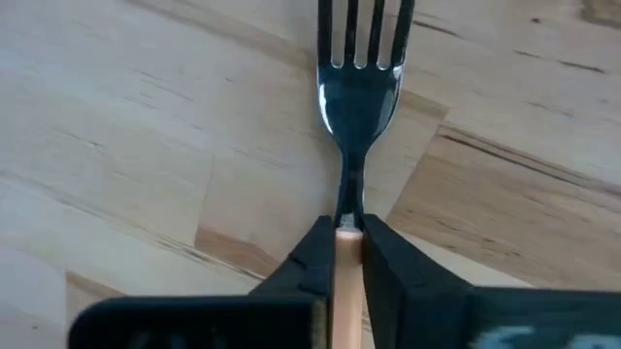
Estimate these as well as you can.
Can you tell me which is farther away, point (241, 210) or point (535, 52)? point (241, 210)
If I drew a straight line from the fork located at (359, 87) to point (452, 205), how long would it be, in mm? 45
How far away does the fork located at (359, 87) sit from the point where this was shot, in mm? 79
